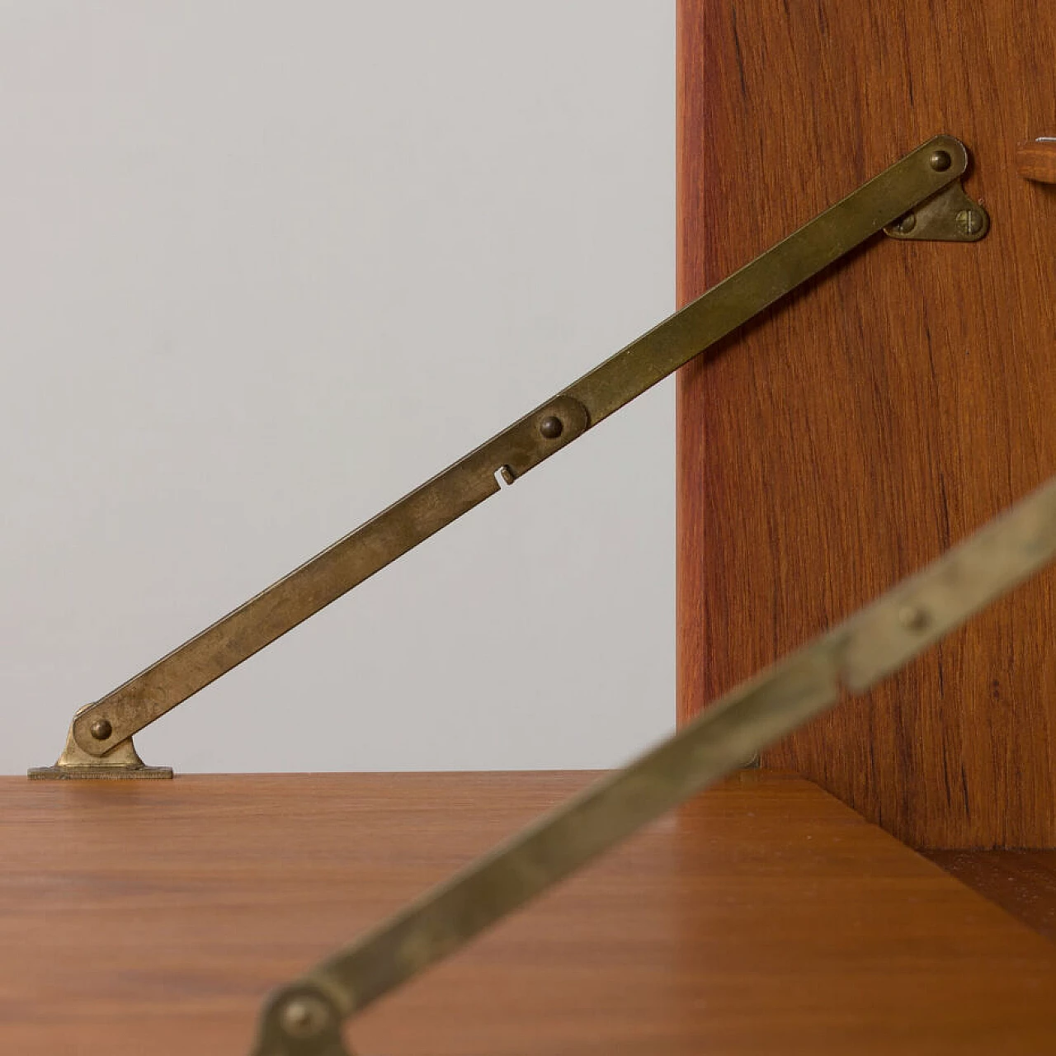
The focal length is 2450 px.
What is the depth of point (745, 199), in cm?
58.2
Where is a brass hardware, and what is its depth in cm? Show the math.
Position in the image: (520, 445)
Opposite edges: (76, 743), (964, 148)
Span in the image = sqrt((964 - 76)**2 + (743 - 148)**2) = 1069 px
Real span ~ 24.8 cm
Distance from the camera = focal length * real span / span in the image = 2450 * 24.8 / 1069 = 56.8 cm
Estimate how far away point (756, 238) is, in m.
0.582
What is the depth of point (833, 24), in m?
0.579
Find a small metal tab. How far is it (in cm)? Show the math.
Position in the image: (943, 219)
Opposite edges: (884, 229), (987, 212)
Span in the image = sqrt((987 - 884)**2 + (229 - 212)**2) = 104 px
Real span ~ 2.4 cm
Distance from the camera = focal length * real span / span in the image = 2450 * 2.4 / 104 = 56.5 cm
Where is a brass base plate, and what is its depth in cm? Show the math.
Position in the image: (98, 765)
Opposite edges: (27, 771), (170, 768)
Span in the image = sqrt((170 - 27)**2 + (771 - 768)**2) = 143 px
Real span ~ 3.5 cm
Distance from the camera = focal length * real span / span in the image = 2450 * 3.5 / 143 = 60.0 cm
